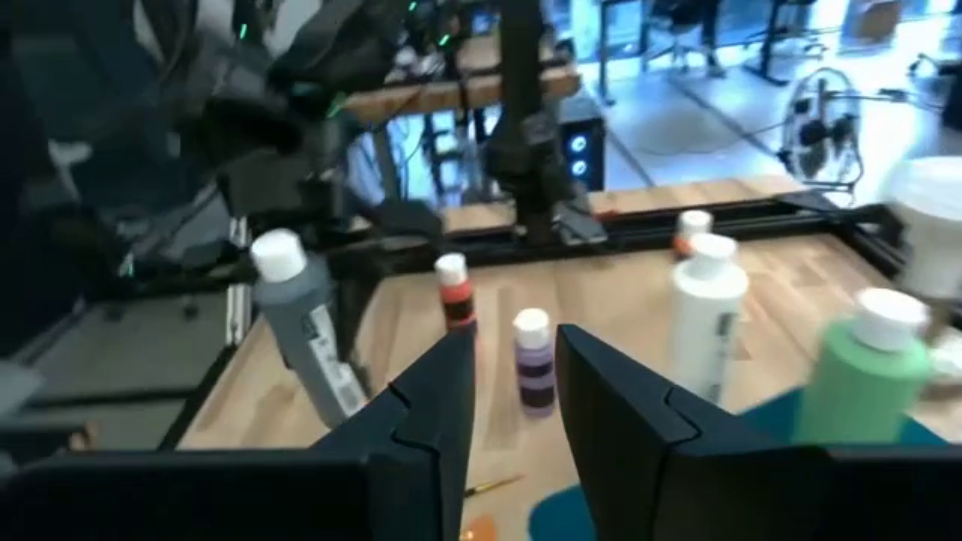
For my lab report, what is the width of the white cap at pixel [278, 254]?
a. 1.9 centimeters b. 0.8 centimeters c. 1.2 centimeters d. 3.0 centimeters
d
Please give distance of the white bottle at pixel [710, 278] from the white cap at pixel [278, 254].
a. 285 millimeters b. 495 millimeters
a
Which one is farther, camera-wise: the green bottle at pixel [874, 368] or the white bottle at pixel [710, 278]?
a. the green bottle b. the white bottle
b
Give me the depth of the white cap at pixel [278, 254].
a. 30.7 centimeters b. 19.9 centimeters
a
